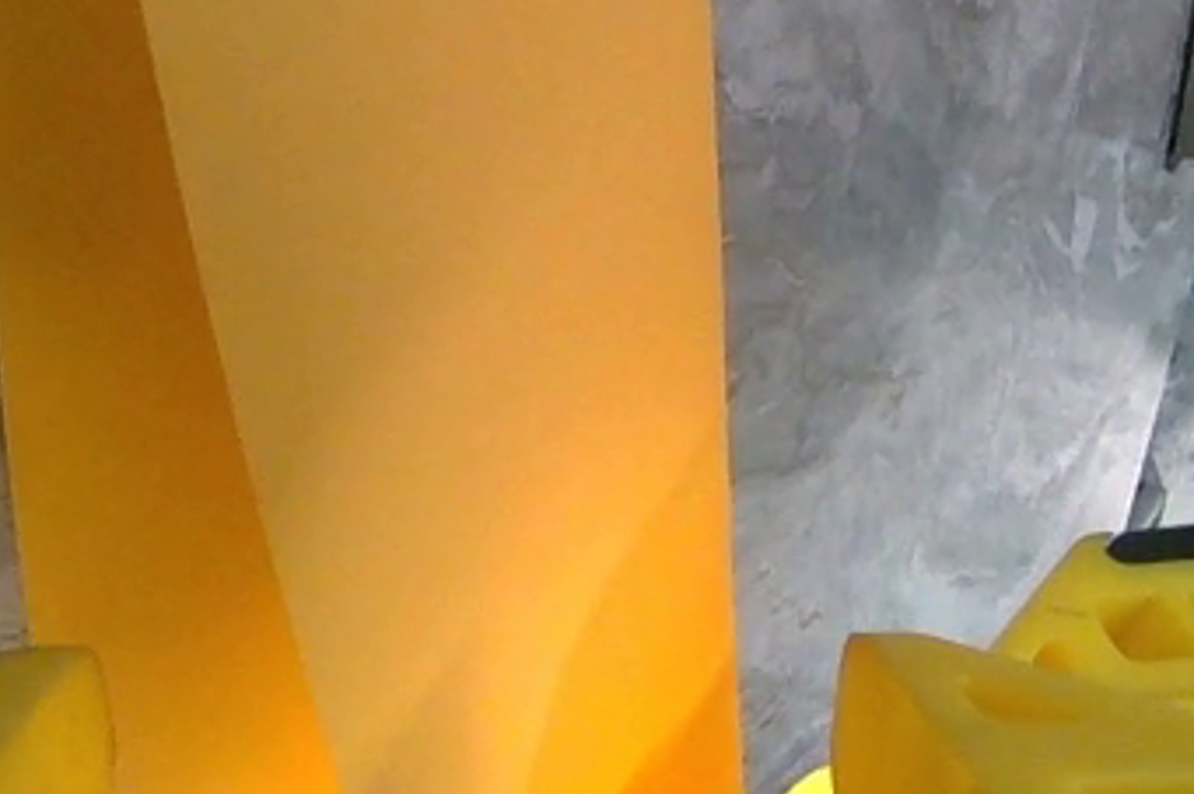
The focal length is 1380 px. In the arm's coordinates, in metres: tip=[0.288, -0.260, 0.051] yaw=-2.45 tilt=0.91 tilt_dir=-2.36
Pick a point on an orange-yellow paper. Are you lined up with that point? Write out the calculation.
Orange-yellow paper: pixel (344, 64)
Where the gripper would land if it went straight down: (280, 614)
Error right in the picture ~ 0.015 m
Error up in the picture ~ 0.038 m
Picture right, in the arm's axes = (cos(yaw), sin(yaw)) = (cos(-2.45), sin(-2.45)) = (-0.770, -0.638)
Picture up, in the arm's axes = (-sin(yaw), cos(yaw)) = (0.638, -0.770)
Move = error right * picture right + error up * picture up = 0.015 * (-0.770, -0.638) + 0.038 * (0.638, -0.770) = (0.013, -0.039) m
Goal = tip + move = (0.288, -0.260) + (0.013, -0.039) = (0.301, -0.299) m
Length of the move = sqrt(0.013**2 + (-0.039)**2) = 0.041 m
Lined up (within 0.02 m)? 0.041 >= 0.02, so no
